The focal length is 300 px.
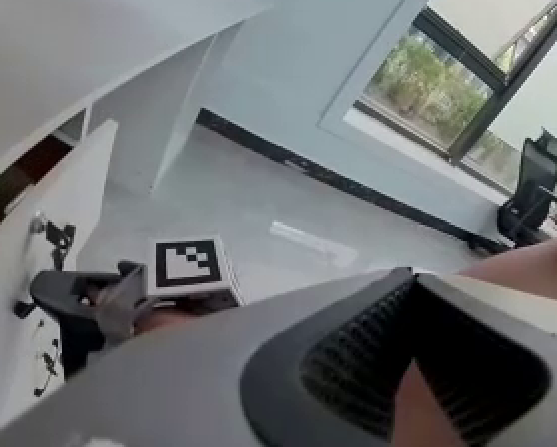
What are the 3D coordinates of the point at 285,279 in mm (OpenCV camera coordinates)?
(23, 218, 1262)

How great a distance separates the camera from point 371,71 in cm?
134.1

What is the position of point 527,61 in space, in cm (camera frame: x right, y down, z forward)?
(160.6, -103.4, 132.3)

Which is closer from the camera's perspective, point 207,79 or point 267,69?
point 207,79

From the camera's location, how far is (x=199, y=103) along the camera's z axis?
1284 mm

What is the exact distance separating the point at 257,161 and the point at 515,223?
1.73 metres

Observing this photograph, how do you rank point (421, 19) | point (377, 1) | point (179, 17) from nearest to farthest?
point (179, 17), point (377, 1), point (421, 19)

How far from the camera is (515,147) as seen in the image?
184.8cm

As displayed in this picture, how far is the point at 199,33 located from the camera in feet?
1.44

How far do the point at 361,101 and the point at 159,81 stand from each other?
1.30 metres

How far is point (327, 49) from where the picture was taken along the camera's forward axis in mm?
1298

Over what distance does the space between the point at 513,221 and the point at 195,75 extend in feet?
6.84

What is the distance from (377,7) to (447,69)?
767 mm

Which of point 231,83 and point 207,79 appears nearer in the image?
point 207,79

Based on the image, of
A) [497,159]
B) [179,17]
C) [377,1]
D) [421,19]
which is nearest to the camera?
[179,17]

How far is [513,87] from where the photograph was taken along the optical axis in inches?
57.85

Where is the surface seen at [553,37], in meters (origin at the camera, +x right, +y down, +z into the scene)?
(1.765, -1.187, 1.155)

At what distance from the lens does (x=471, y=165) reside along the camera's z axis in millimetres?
2003

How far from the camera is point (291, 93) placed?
4.850 ft

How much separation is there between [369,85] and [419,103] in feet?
1.25

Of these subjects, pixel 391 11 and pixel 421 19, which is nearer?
pixel 391 11

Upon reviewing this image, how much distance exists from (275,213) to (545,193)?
174.2 cm

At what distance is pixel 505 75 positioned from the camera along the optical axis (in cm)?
146.6
